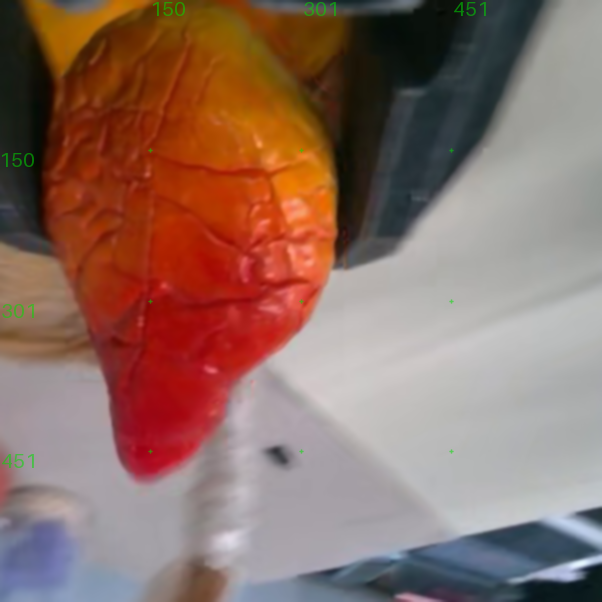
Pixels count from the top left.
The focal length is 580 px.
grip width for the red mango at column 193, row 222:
3.9 cm
